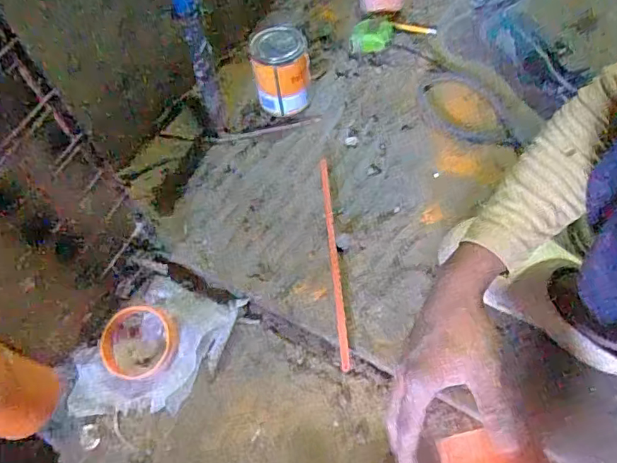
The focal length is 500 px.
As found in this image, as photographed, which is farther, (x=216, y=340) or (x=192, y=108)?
(x=192, y=108)

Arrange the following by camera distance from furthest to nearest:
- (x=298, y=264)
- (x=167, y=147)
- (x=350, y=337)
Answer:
1. (x=167, y=147)
2. (x=298, y=264)
3. (x=350, y=337)

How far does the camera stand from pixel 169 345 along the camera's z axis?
657 millimetres

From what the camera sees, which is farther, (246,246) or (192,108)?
(192,108)

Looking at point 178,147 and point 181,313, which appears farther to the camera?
point 178,147

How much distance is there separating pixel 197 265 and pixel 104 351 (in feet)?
0.516

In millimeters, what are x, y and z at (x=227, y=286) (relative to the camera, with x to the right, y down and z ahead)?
(-108, 73, 678)

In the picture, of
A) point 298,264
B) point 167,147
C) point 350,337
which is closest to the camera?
point 350,337

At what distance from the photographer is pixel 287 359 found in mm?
648

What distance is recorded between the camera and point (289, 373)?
64.1 centimetres

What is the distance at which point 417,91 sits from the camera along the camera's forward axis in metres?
0.803

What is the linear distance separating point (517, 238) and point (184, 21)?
49.2cm

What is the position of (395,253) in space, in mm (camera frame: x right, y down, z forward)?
(115, 30, 665)

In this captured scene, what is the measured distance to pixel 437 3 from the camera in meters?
0.905

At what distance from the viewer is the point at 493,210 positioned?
1.410 feet

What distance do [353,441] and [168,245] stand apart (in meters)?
0.350

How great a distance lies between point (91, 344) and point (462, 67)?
682mm

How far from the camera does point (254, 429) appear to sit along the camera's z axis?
0.614 meters

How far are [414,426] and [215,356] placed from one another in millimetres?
319

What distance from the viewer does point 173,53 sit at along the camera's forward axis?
69.7 centimetres

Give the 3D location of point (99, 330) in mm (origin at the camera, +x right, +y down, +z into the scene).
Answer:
(-268, 128, 655)

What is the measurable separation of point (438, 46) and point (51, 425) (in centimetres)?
78.7

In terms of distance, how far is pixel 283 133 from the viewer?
79.0 centimetres
